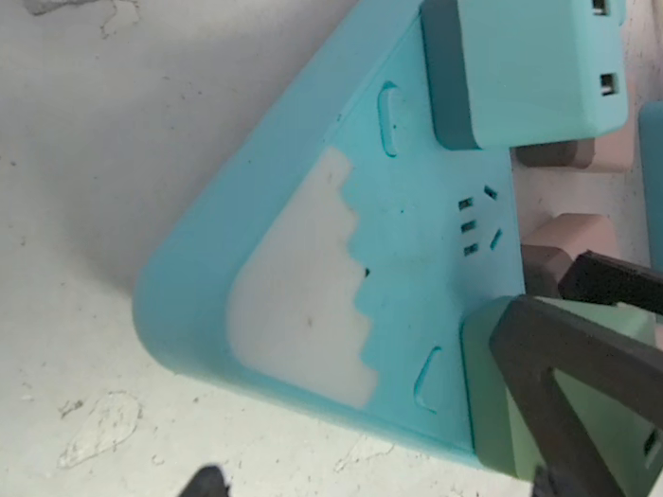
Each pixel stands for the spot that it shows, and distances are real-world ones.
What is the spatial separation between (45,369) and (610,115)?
14.4 centimetres

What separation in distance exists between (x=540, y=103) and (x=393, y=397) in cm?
7.5

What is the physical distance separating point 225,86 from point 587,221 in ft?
0.478

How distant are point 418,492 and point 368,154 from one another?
125mm

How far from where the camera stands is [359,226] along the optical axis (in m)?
0.151

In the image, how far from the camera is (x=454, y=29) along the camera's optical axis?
15.5 centimetres

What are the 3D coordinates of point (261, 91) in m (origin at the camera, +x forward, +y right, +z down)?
(0.184, -0.020, -0.043)

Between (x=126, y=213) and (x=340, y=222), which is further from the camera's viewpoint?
(x=126, y=213)

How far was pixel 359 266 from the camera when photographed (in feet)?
0.499

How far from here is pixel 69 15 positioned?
15.5 cm

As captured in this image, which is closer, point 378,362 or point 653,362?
point 653,362

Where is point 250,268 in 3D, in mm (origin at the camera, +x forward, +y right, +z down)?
(131, -15, 3)

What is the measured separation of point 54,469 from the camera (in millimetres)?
165

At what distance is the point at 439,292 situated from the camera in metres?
0.171

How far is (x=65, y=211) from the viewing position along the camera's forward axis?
0.160m

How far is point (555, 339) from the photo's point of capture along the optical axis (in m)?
0.147

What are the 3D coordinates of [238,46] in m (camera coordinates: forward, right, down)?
(0.178, -0.026, -0.054)

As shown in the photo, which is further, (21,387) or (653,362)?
(21,387)

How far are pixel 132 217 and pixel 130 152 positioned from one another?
0.015 metres

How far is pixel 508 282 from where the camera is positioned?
0.193 meters

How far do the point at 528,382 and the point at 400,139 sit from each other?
6.3 centimetres
